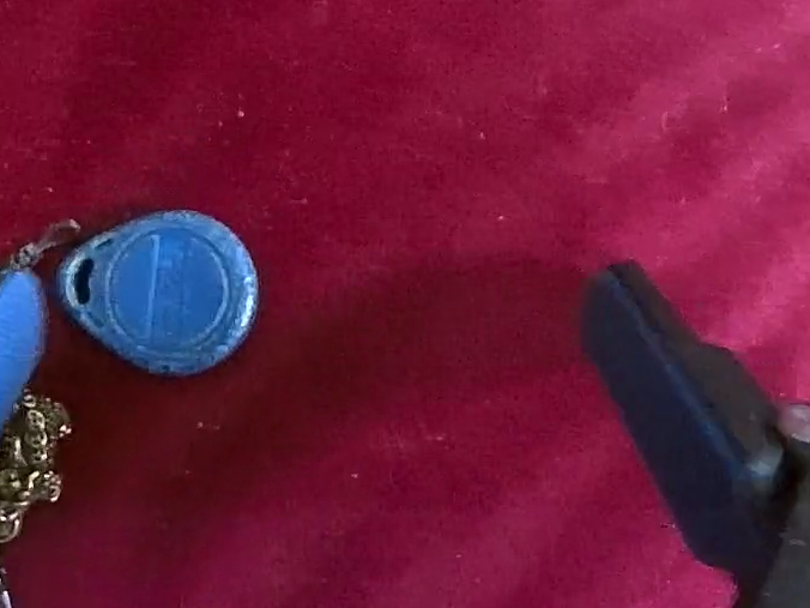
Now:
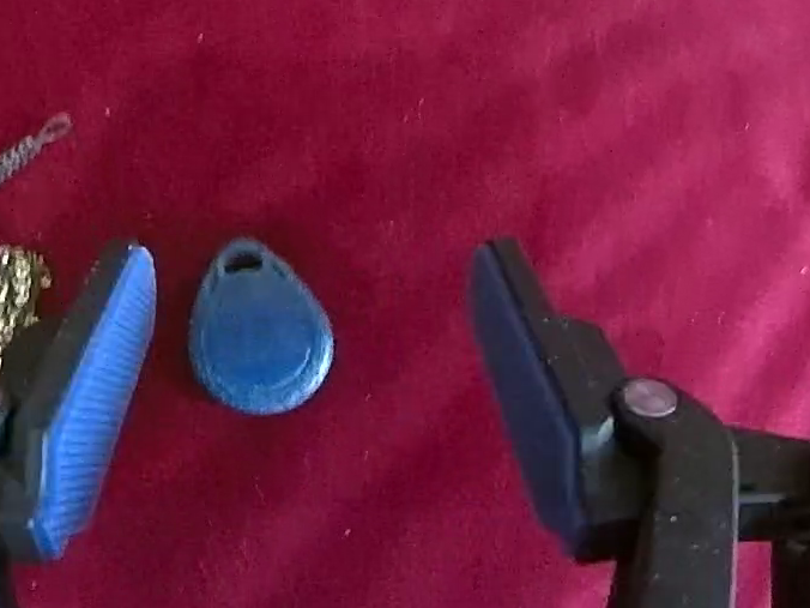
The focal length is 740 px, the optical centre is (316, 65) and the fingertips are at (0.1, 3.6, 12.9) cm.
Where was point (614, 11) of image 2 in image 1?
[731, 56]
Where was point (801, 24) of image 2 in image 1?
out of view
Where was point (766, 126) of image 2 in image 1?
out of view
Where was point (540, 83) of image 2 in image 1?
[657, 142]
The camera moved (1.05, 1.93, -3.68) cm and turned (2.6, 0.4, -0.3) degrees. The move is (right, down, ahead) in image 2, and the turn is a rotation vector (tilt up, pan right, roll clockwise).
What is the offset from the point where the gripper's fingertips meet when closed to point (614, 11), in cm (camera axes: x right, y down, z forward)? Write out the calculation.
Same point in image 1: (731, 56)
Lens distortion: too large to triangulate
Depth ≈ 17.2 cm
Right of the camera ≈ 7.3 cm
Down from the camera ≈ -1.3 cm
Offset = (right, down, depth) − fingertips = (7.3, -1.3, 17.2) − (0.1, 3.6, 12.9) = (7.2, -4.9, 4.3) cm
Would the fingertips close on that exact spot? no
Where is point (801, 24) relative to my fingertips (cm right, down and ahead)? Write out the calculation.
Same point in image 1: out of view, so can't triangulate
Depth ≈ 17.3 cm
Right of the camera ≈ 13.4 cm
Down from the camera ≈ -1.1 cm
Offset = (right, down, depth) − fingertips = (13.4, -1.1, 17.3) − (0.1, 3.6, 12.9) = (13.3, -4.7, 4.4) cm
Would the fingertips close on that exact spot? no
